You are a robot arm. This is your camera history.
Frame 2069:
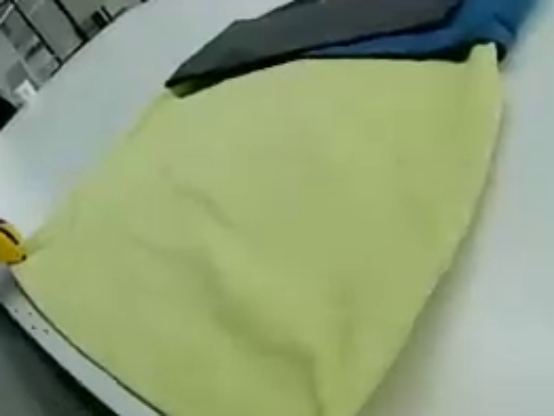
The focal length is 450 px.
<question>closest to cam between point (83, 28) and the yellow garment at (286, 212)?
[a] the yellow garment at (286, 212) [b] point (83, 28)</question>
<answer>a</answer>
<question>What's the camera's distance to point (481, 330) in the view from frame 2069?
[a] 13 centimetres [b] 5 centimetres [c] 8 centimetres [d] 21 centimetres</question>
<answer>a</answer>
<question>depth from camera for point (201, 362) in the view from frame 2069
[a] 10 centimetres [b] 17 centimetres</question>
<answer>b</answer>
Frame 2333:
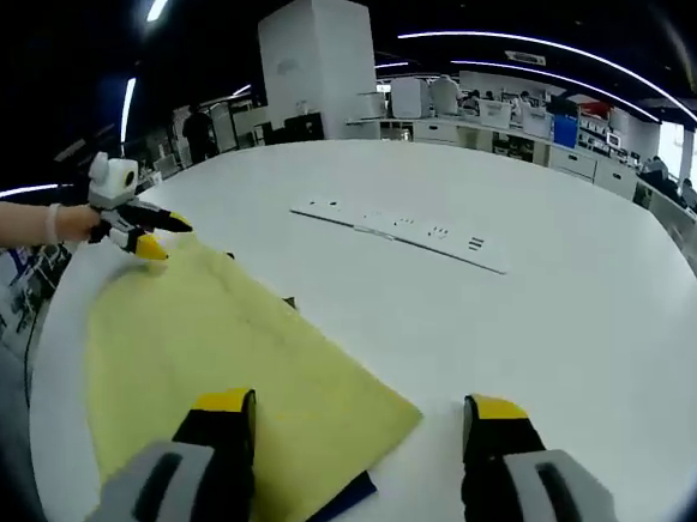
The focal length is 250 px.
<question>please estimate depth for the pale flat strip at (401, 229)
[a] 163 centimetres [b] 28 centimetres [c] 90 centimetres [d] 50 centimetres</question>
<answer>b</answer>
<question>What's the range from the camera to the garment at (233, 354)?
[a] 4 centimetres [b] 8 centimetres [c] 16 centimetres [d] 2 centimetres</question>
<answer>c</answer>
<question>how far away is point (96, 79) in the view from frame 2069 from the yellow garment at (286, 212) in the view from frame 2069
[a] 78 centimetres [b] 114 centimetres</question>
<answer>a</answer>
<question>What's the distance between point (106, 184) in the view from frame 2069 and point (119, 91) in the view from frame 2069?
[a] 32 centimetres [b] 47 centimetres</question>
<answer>a</answer>
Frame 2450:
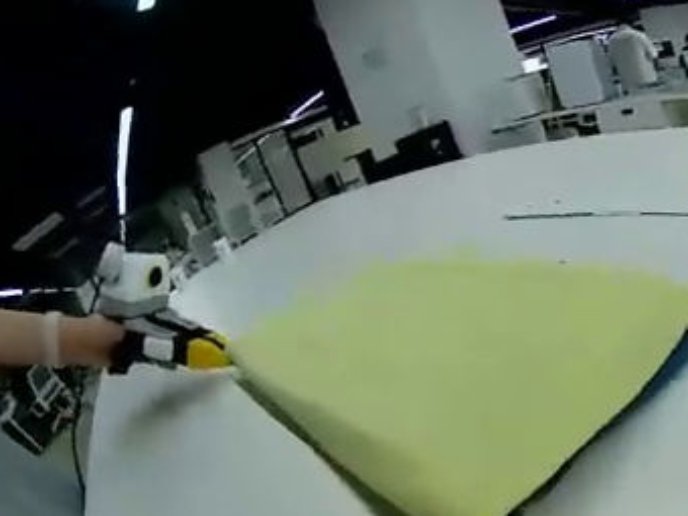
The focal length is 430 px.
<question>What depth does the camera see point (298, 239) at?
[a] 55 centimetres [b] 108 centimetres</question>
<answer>b</answer>
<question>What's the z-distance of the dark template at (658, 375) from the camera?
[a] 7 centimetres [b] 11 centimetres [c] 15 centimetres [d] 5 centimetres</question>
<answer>c</answer>
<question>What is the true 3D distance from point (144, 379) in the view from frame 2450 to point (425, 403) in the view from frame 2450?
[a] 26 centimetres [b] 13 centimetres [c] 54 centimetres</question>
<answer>c</answer>
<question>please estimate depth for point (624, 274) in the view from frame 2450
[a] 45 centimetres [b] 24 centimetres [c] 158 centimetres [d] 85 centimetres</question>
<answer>b</answer>
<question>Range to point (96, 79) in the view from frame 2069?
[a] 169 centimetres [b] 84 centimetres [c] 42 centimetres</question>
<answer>b</answer>
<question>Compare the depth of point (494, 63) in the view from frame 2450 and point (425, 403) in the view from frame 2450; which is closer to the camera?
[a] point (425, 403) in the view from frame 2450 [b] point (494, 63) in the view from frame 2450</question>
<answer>a</answer>
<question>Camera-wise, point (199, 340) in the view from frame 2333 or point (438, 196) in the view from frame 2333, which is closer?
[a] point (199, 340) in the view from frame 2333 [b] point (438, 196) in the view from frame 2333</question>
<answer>a</answer>
